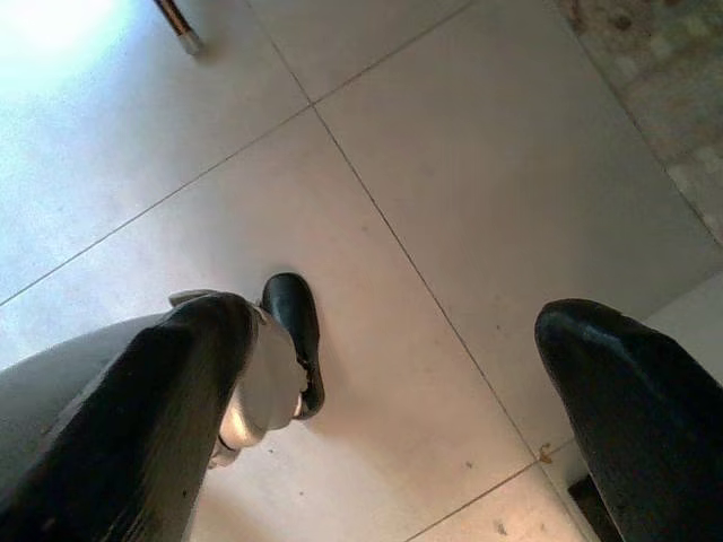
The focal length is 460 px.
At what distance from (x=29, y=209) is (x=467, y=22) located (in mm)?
658

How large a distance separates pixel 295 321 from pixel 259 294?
0.07 m

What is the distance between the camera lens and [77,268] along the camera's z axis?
637 millimetres

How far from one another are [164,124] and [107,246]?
187 millimetres

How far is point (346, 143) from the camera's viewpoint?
0.62m

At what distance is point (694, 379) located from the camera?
0.06 m

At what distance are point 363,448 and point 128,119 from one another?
561 millimetres

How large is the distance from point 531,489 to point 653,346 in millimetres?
656

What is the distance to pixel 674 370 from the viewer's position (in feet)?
0.21

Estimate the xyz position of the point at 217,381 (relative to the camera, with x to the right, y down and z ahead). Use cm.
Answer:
(-2.7, 2.2, 8.6)

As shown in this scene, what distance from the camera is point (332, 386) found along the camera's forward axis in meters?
0.63

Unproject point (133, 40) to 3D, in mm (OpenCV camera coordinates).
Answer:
(-315, -312, 626)

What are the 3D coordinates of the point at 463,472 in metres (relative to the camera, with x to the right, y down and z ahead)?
(0.140, 0.286, 0.632)

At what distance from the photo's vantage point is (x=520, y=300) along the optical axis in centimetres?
62.5

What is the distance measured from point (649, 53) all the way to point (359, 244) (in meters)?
0.47

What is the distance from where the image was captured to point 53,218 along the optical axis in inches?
25.03

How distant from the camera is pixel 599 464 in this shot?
8.2cm

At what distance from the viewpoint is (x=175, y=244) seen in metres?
0.63
